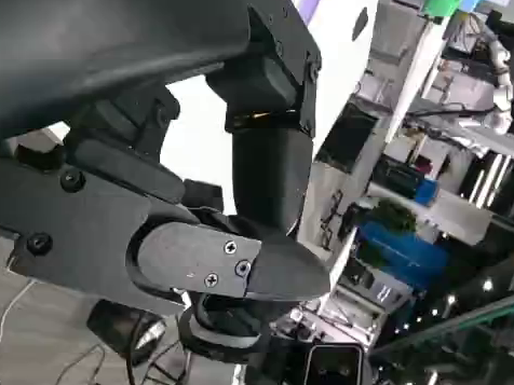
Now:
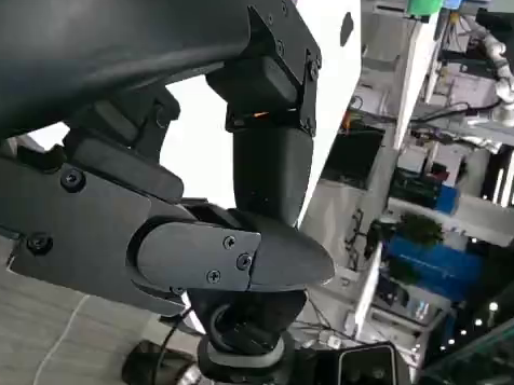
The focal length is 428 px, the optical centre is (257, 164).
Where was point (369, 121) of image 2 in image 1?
[364, 107]
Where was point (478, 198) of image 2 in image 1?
[456, 196]
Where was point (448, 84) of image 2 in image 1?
[447, 79]
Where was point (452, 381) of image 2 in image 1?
[401, 364]
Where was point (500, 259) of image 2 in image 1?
[465, 256]
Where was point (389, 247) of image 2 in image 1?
[363, 231]
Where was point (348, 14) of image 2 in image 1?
[364, 9]
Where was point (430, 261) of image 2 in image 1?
[399, 249]
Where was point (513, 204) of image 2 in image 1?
[487, 206]
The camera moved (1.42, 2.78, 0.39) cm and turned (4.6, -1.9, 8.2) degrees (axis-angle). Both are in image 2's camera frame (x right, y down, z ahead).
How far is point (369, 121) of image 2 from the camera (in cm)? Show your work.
In image 1: (364, 107)
Lens distortion: small
With the camera's turn undone = (364, 107) rotated by (-4.6, 1.9, -8.2) degrees = (371, 126)
Disparity in y = 126 - 121 = 5 px, too small to triangulate
Depth by eye: about 256.8 cm
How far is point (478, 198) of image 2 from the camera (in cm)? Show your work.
In image 1: (456, 196)
Lens distortion: small
With the camera's turn undone = (456, 196) rotated by (-4.6, 1.9, -8.2) degrees = (480, 201)
Disparity in y = 201 - 198 = 3 px, too small to triangulate
Depth by eye: about 457.9 cm
